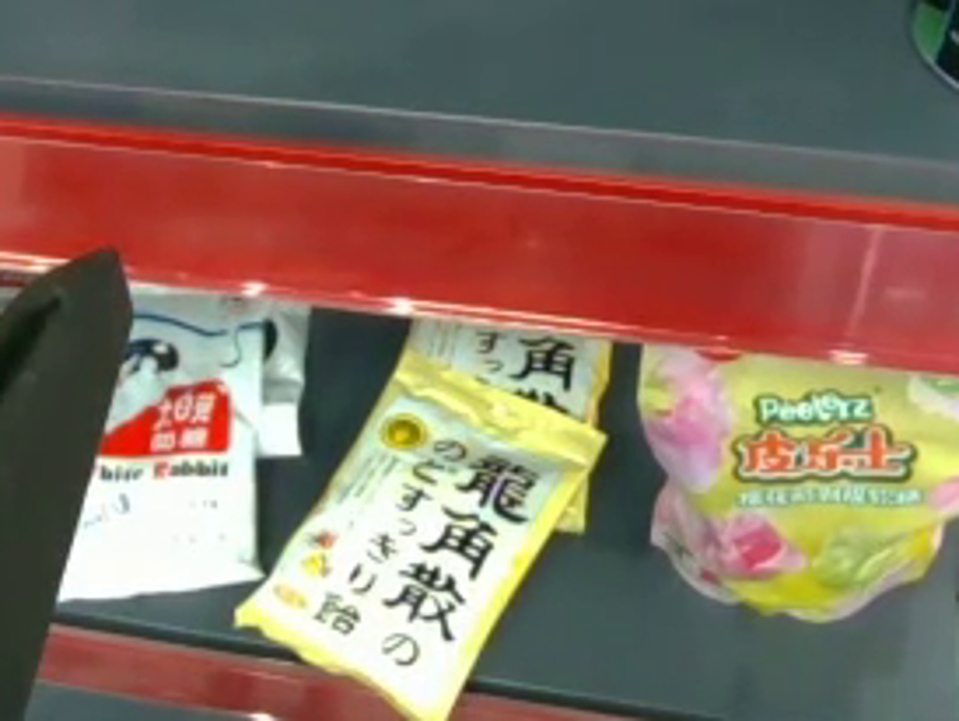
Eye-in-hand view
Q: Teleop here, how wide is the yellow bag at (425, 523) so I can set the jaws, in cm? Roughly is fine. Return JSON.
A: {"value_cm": 13}
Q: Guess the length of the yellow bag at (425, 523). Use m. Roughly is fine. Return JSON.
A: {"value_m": 0.19}
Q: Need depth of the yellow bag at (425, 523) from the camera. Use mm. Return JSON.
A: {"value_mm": 660}
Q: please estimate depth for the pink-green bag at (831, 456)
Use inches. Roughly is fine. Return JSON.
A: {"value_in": 21}
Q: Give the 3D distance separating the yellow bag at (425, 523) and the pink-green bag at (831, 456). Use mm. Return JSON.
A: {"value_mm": 238}
